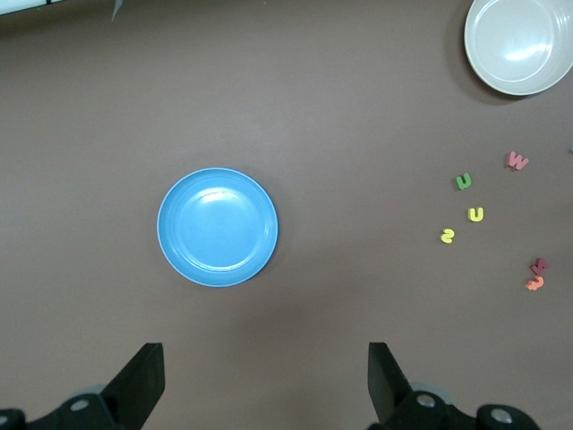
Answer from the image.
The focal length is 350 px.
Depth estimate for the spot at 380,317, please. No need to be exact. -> The depth is 62 cm.
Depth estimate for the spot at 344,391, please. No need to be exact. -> The depth is 63 cm.
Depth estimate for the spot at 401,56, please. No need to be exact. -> The depth is 58 cm.
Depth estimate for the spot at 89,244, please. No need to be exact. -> The depth is 59 cm.
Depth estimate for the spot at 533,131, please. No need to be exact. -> The depth is 60 cm.
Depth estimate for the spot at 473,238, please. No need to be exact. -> The depth is 62 cm.
